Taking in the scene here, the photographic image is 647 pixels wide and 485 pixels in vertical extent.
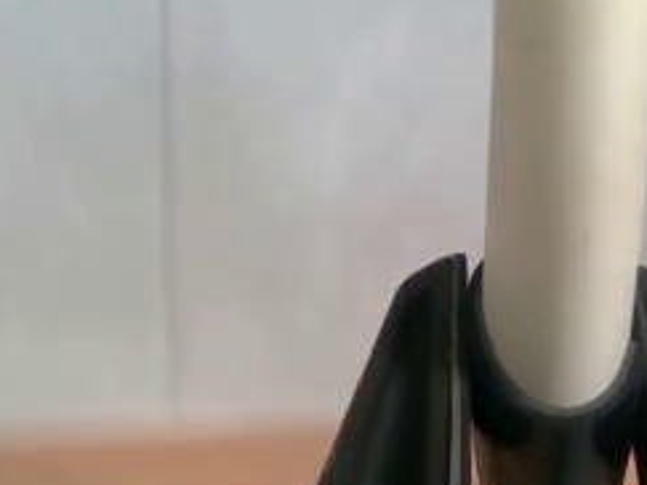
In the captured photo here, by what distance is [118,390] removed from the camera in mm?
730

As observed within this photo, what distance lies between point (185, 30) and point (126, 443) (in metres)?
0.329

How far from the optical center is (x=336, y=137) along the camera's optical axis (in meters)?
0.641

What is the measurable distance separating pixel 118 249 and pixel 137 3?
177mm

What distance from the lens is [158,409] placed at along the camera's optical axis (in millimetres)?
744

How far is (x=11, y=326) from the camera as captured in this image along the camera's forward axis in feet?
2.245

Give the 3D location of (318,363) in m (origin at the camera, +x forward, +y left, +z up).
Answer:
(0.743, 0.003, -0.103)

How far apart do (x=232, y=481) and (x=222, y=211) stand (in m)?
0.210

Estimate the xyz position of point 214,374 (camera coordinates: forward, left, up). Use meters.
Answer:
(0.736, 0.087, -0.110)

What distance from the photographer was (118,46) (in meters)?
0.592

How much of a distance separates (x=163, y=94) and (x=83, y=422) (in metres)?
0.288

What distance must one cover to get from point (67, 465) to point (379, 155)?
0.336m

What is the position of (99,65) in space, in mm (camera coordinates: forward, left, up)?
(596, 137, 110)

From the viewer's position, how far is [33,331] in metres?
0.690

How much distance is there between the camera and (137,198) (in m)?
0.646

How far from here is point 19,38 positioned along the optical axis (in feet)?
1.911

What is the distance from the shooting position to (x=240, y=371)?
2.421ft
